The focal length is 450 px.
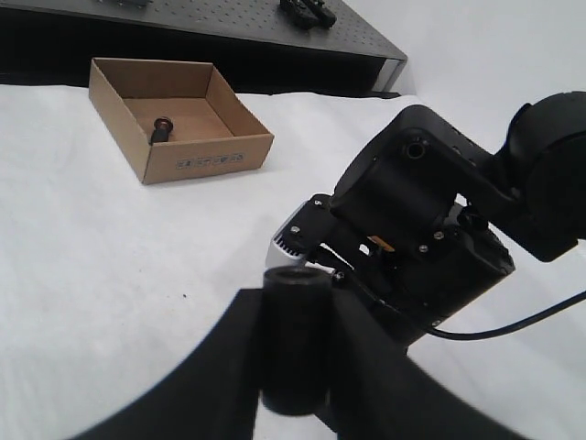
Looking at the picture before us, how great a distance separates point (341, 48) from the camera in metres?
0.803

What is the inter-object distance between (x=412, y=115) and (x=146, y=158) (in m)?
0.273

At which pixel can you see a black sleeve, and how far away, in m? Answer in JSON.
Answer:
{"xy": [295, 368], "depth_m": 0.106}

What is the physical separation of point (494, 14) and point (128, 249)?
0.705 metres

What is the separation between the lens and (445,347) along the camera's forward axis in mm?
443

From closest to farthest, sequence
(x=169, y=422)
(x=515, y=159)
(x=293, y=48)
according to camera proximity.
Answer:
(x=169, y=422) → (x=515, y=159) → (x=293, y=48)

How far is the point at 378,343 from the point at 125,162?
0.416 m

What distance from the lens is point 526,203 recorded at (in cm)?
22.1

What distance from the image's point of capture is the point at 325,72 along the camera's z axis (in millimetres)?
814

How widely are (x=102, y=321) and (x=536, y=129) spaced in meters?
0.301

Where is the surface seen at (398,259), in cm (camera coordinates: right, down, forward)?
(6.1, 3.4, 26.3)

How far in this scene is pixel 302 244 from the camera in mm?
273

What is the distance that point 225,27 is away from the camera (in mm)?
662

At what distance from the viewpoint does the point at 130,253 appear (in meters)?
0.379

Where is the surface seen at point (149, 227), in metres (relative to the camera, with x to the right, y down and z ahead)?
(-0.129, 0.024, 0.406)

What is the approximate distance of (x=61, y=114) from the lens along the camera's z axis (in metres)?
0.469

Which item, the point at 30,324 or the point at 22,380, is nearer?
the point at 22,380

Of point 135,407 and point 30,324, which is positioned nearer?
point 135,407
